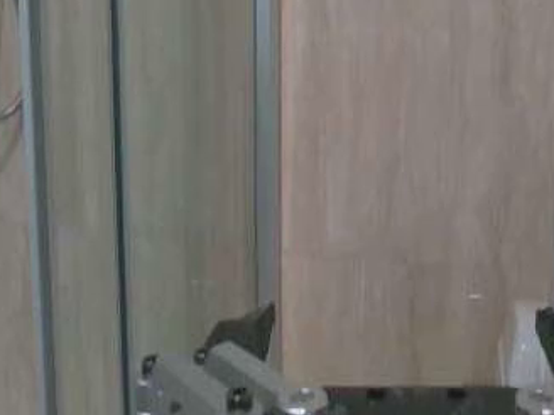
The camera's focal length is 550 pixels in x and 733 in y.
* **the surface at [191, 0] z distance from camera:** 86.0 cm
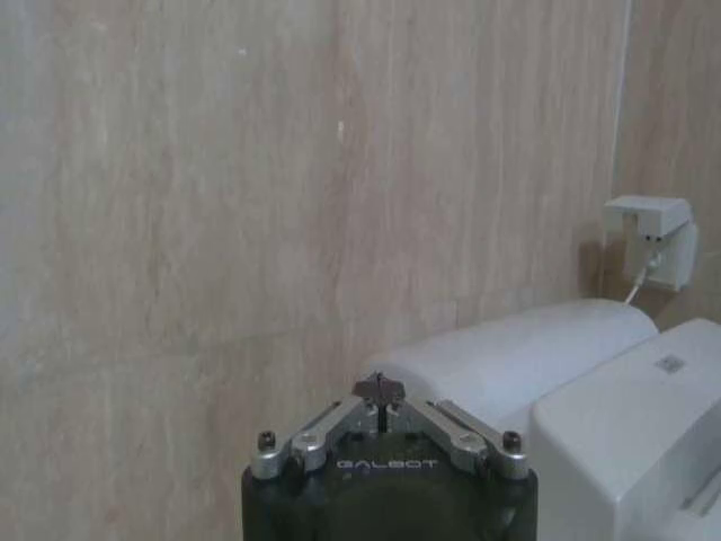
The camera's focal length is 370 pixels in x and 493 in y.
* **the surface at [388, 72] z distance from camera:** 42.2 cm
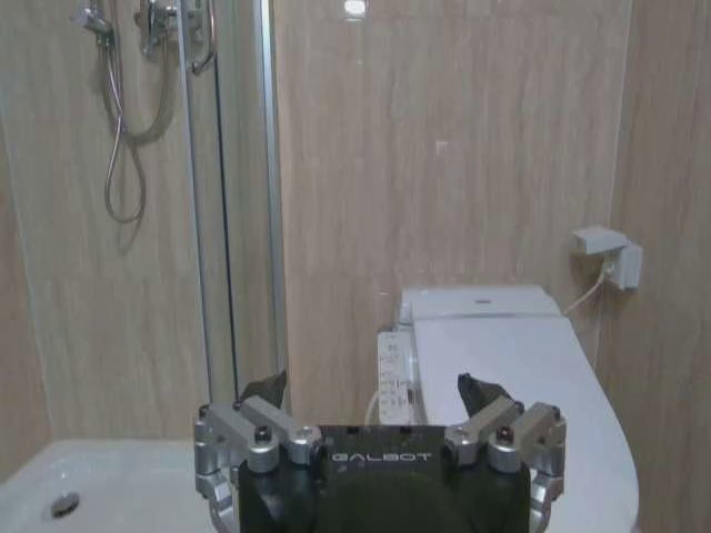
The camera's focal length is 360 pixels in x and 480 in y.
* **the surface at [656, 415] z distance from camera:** 98.3 cm
